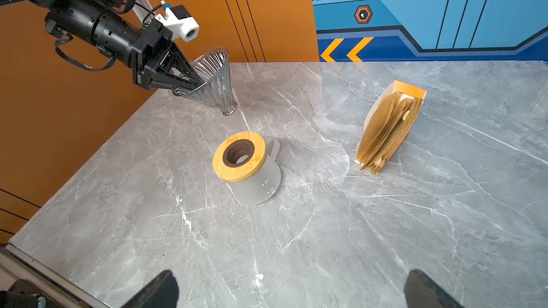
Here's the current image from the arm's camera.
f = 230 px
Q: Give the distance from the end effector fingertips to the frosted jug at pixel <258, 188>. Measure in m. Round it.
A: 0.32 m
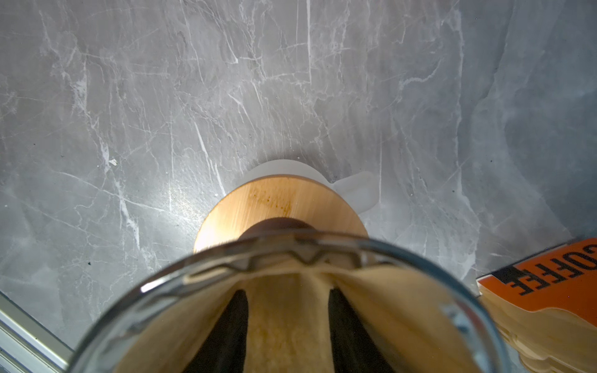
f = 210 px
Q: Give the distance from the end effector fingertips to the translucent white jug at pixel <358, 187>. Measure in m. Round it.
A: 0.14 m
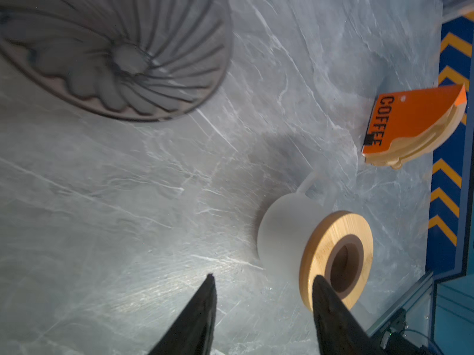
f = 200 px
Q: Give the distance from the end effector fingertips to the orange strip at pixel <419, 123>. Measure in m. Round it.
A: 0.34 m
